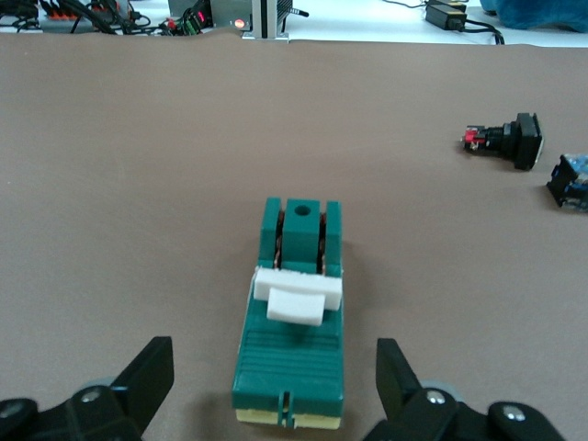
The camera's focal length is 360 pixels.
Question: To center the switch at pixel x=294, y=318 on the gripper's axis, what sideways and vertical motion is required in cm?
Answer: Right by 0.9 cm / up by 2.6 cm

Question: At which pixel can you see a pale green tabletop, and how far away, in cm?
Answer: I don't see the pale green tabletop anywhere in the frame.

